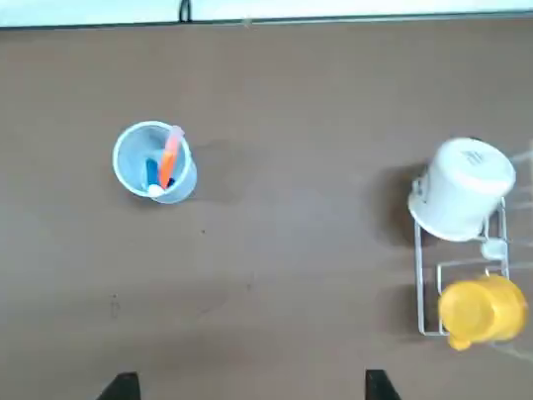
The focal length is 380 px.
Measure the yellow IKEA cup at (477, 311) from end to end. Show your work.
Physical size ≈ 10.0 cm
Edge pixels: (442, 320), (525, 300)
Size in pixels = √((525 − 442)² + (320 − 300)²) = 85 px
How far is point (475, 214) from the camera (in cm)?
42.8
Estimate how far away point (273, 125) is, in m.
0.551
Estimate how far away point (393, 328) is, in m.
0.556
